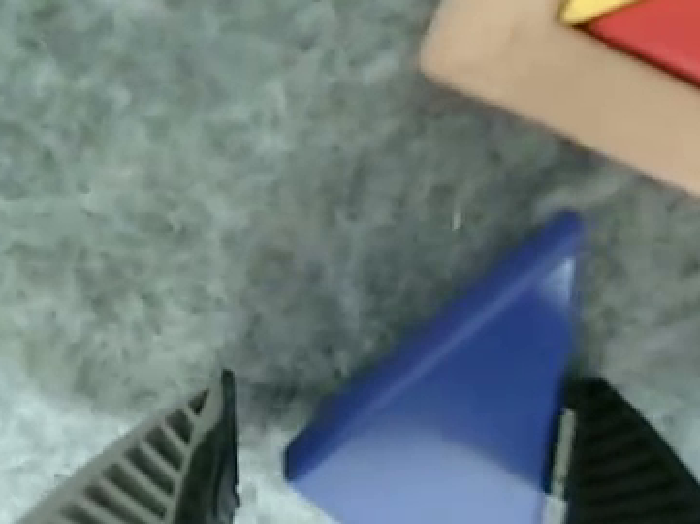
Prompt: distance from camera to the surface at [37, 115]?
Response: About 100 millimeters.

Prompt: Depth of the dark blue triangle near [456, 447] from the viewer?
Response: About 112 millimeters.

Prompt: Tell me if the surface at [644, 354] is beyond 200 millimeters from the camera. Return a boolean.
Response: False

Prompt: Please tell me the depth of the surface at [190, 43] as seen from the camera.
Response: About 97 millimeters.

